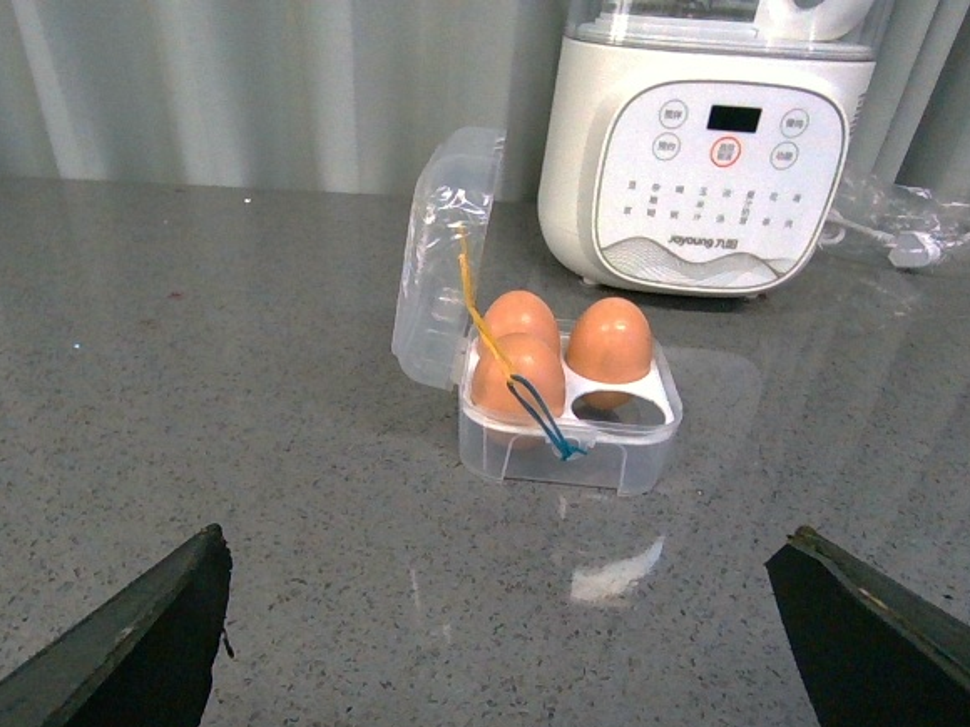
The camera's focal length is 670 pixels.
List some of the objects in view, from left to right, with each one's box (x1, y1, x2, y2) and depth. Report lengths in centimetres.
1. clear plastic egg container: [391, 129, 682, 495], 29.1 cm
2. brown egg: [472, 333, 565, 423], 29.1 cm
3. brown egg: [483, 289, 560, 354], 32.6 cm
4. white kitchen appliance: [539, 0, 891, 296], 41.7 cm
5. brown egg: [567, 297, 654, 409], 32.3 cm
6. white power plug: [819, 209, 943, 269], 58.7 cm

